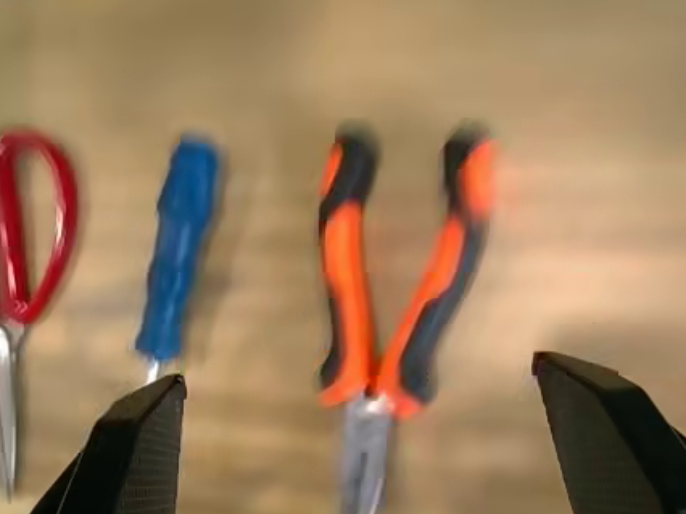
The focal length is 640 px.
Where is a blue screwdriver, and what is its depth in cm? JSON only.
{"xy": [185, 203], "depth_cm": 22.6}
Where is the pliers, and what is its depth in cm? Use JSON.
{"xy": [390, 389], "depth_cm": 20.5}
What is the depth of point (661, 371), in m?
0.184
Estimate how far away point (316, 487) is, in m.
0.227
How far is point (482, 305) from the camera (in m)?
0.204
